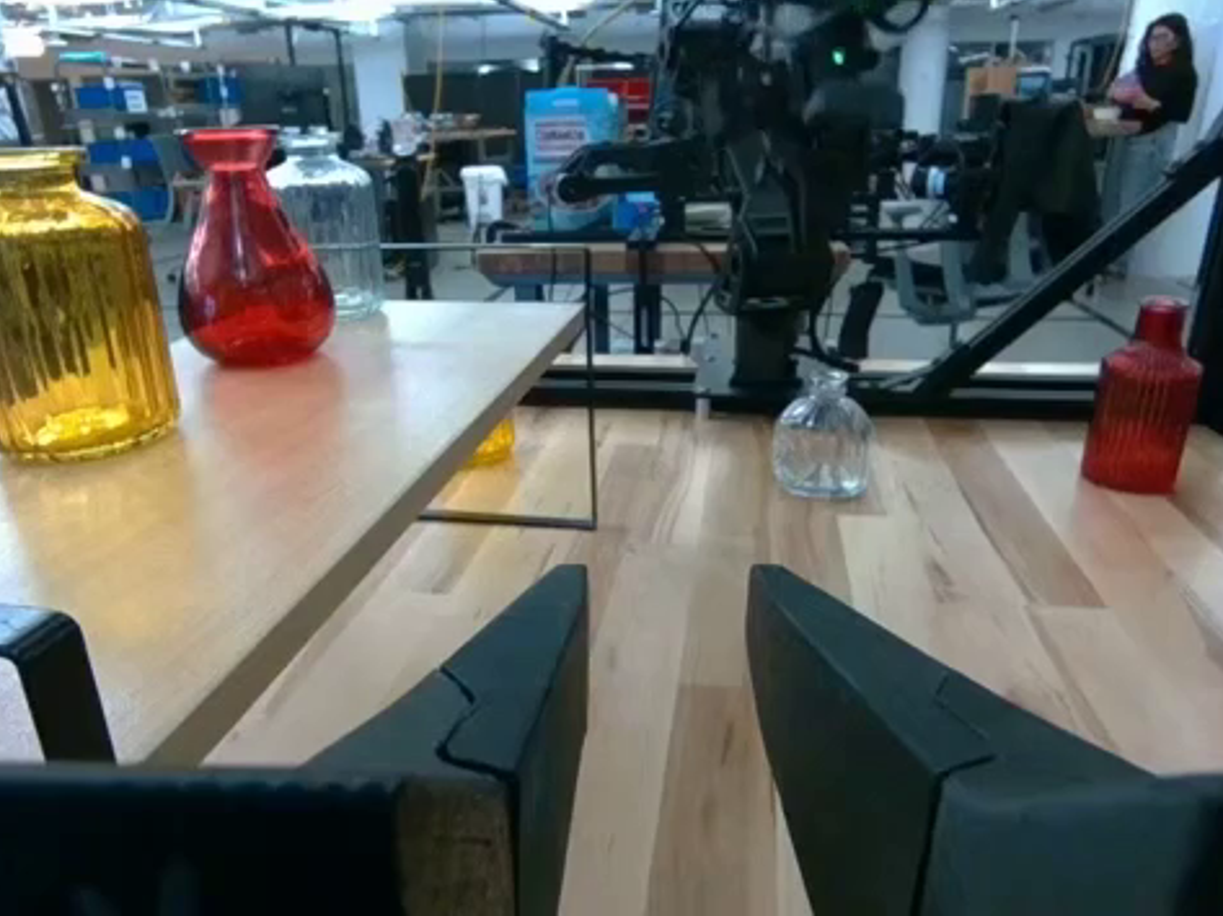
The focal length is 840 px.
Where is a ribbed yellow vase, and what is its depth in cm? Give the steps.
Location: (42, 244)
Opposite edges: (18, 150), (82, 456)
Size in pixels = √((82 - 18)² + (456 - 150)²) = 313 px
Physical size ≈ 9.5 cm
Distance = focal length · physical size / size in pixels = 840 · 9.5 / 313 = 25.5 cm
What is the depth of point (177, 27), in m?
4.082
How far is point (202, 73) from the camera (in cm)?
417.4
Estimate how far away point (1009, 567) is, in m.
0.481
